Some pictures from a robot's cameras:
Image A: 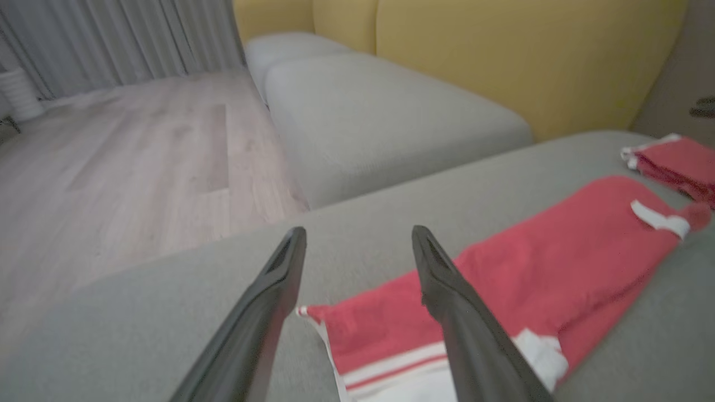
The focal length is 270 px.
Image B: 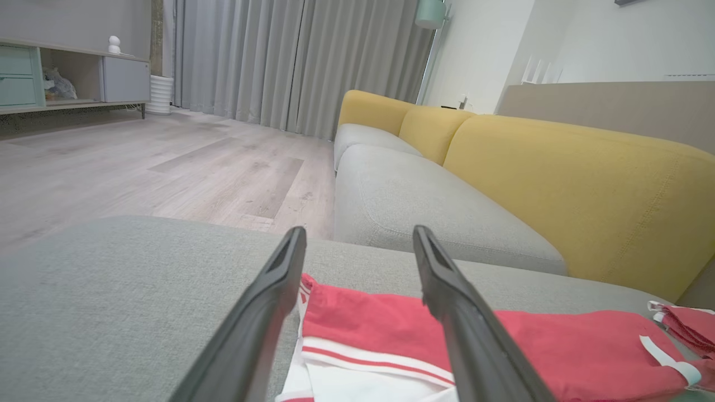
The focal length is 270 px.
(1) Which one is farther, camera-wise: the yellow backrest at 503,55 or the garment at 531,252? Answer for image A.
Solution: The yellow backrest.
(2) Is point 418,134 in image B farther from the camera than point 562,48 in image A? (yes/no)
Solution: Yes.
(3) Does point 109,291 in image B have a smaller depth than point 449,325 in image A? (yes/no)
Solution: No.
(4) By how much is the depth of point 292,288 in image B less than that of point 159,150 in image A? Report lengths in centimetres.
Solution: 134.4 cm.
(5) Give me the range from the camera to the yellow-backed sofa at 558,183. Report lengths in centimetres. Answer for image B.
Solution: Around 81.3 cm.
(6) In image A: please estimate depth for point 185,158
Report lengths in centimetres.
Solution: Around 133.2 cm.
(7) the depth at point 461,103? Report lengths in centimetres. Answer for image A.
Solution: Around 72.4 cm.
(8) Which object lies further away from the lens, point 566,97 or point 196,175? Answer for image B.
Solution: Point 196,175.
